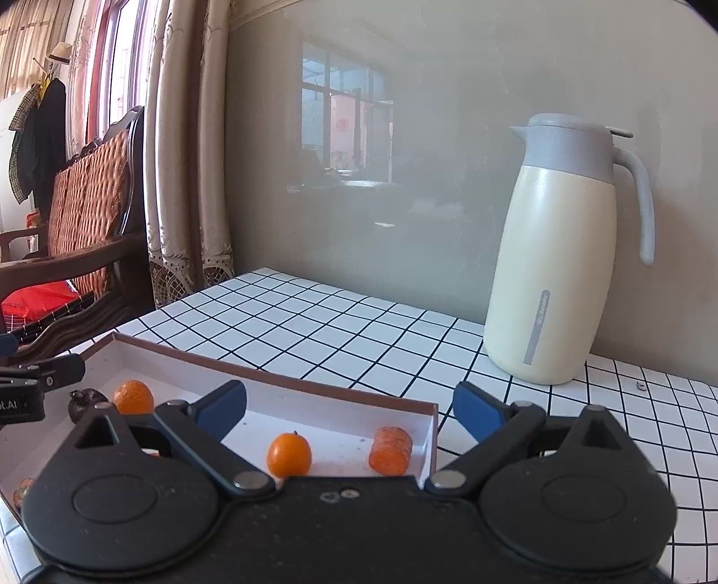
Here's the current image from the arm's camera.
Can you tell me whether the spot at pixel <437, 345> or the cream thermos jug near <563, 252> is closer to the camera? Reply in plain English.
It looks like the cream thermos jug near <563, 252> is nearer.

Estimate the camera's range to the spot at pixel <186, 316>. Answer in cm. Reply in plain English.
I'd estimate 43.6 centimetres.

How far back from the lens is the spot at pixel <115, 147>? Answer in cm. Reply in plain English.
Roughly 66.4 centimetres.

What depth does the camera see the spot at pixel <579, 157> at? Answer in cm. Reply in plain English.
About 22.8 centimetres from the camera.

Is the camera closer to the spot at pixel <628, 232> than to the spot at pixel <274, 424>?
no

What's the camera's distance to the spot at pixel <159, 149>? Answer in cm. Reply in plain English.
It's about 50.9 centimetres away.

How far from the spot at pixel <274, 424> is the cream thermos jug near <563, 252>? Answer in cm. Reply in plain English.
29.5 centimetres or so.

